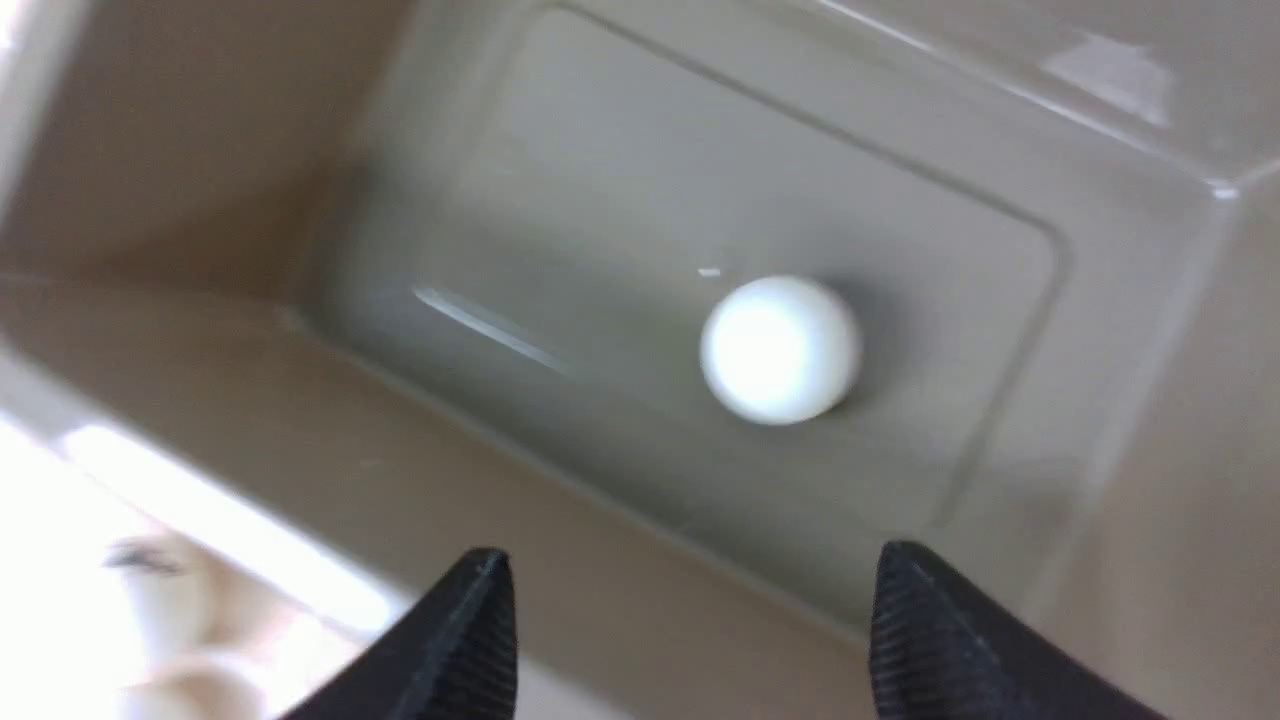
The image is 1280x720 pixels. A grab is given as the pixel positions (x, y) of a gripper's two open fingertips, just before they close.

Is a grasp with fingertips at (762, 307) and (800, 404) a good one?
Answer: No

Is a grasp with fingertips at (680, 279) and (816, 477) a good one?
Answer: Yes

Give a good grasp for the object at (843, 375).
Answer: [[685, 402], [886, 308]]

